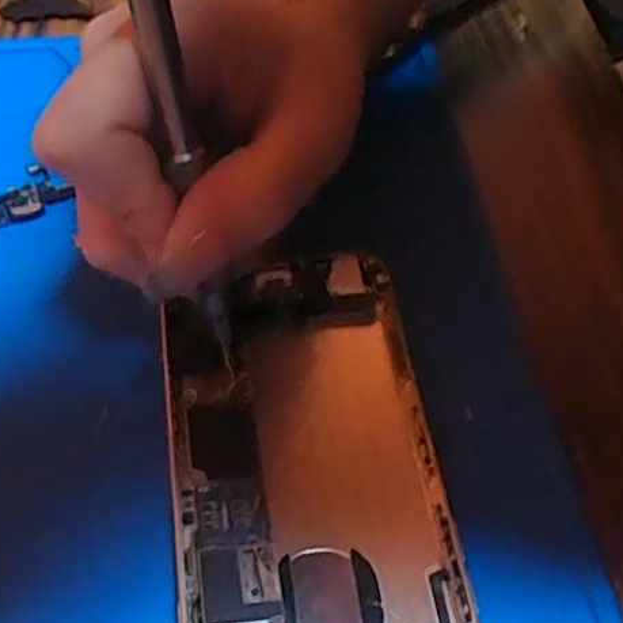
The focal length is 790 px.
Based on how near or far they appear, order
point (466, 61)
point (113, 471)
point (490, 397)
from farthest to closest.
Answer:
point (466, 61) > point (490, 397) > point (113, 471)

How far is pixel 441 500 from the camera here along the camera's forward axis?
19.4 centimetres

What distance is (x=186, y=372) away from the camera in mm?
209

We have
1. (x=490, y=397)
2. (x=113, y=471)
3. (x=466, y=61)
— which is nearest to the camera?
(x=113, y=471)

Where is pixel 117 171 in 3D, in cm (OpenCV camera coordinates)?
(-3.9, -2.8, 16.1)

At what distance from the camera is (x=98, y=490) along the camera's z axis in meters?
0.193

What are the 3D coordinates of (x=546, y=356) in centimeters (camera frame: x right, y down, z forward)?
(6.5, 1.3, 22.6)

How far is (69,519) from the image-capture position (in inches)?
7.42

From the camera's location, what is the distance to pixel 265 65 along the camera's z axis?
187 mm

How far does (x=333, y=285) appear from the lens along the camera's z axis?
23.2cm

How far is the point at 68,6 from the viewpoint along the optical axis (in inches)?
12.21

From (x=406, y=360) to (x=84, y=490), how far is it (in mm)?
92

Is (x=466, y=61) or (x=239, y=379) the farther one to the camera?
(x=466, y=61)

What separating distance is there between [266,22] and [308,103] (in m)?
0.022

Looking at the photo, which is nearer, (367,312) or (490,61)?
(367,312)

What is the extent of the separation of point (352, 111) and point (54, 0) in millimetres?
169

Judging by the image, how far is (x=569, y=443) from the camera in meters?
0.212

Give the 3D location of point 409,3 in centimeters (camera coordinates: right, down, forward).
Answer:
(2.9, -9.3, 25.4)

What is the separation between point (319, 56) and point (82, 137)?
0.225 feet

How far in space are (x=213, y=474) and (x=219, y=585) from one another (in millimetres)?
28

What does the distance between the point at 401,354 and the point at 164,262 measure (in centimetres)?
7.9

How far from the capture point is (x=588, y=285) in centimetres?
24.9
